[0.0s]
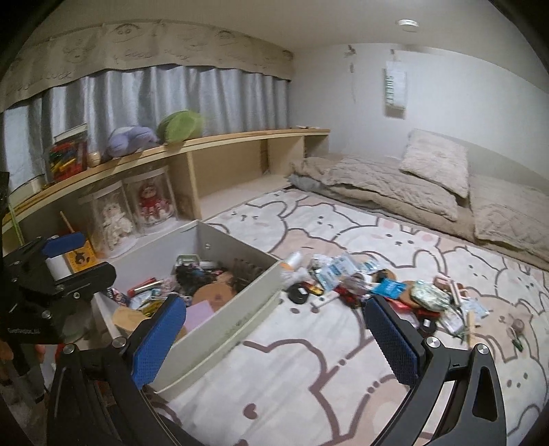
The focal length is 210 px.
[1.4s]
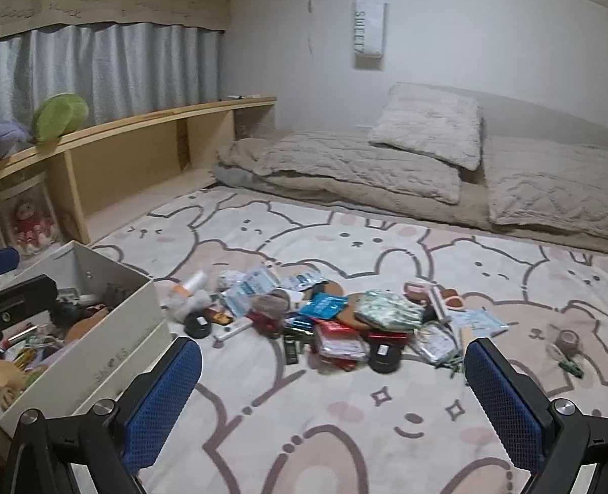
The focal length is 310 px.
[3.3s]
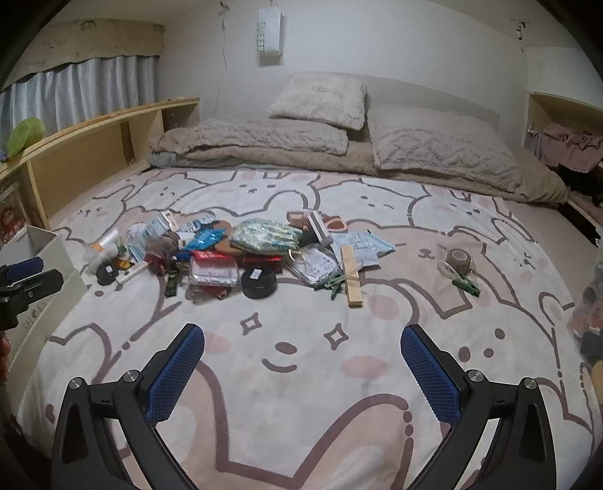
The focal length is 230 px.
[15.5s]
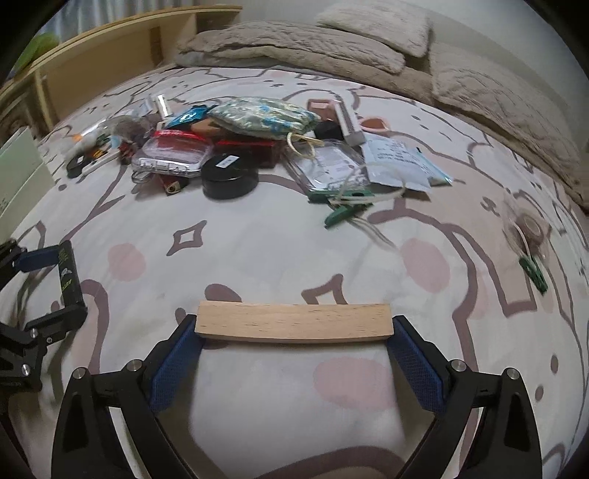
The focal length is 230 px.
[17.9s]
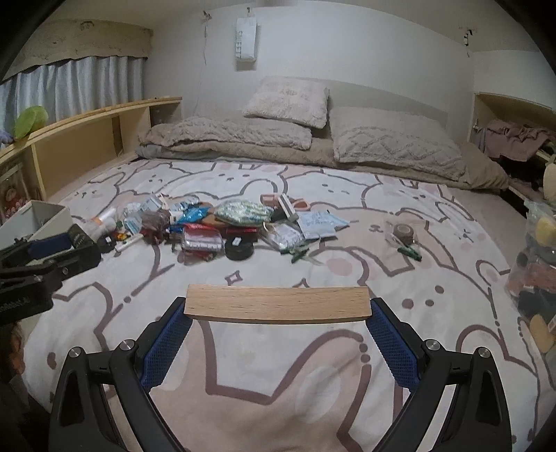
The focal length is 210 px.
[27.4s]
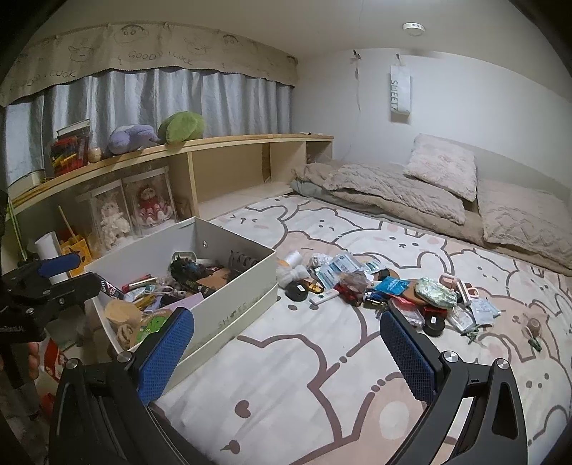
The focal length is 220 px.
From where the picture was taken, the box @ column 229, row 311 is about 32.7 cm away.
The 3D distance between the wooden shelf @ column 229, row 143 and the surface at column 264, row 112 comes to 64.0 cm.
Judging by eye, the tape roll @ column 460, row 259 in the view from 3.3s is 32.9 cm from the camera.
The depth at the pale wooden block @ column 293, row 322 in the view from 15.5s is 10.3 cm.
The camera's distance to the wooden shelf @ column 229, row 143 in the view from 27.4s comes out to 72.0 cm.
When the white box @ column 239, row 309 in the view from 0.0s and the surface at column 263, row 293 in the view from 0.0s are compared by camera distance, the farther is the surface at column 263, row 293 in the view from 0.0s.
